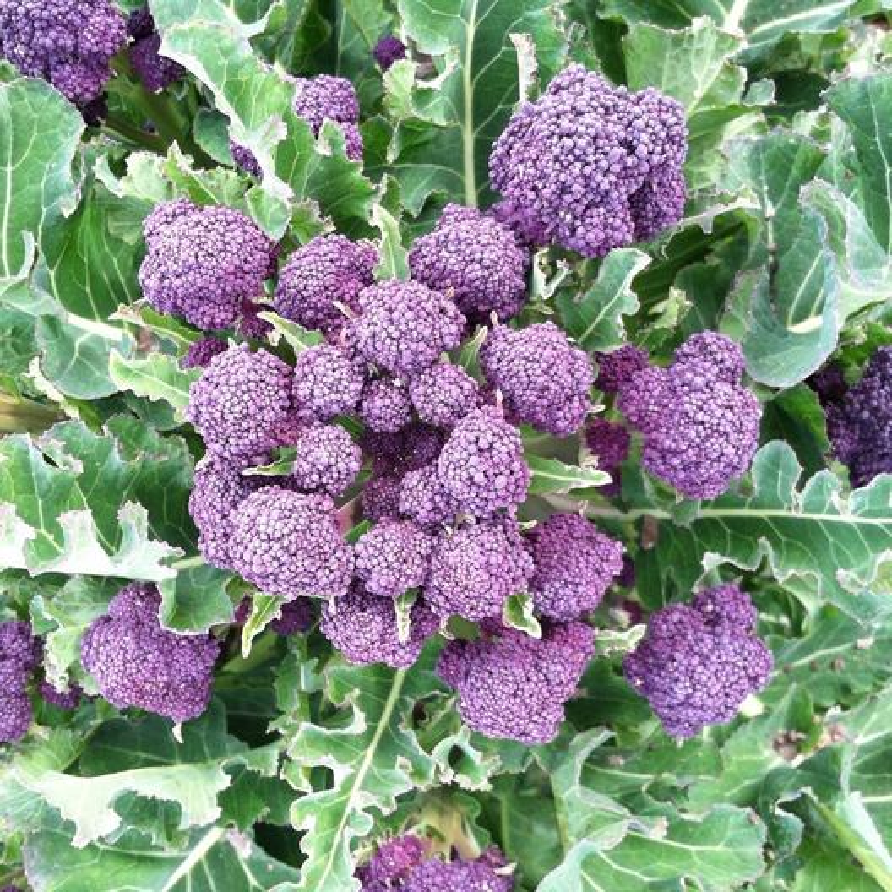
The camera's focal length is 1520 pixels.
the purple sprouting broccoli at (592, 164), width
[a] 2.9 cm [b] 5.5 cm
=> [b]
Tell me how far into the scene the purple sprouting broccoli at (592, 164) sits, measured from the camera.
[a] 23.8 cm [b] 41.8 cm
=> [b]
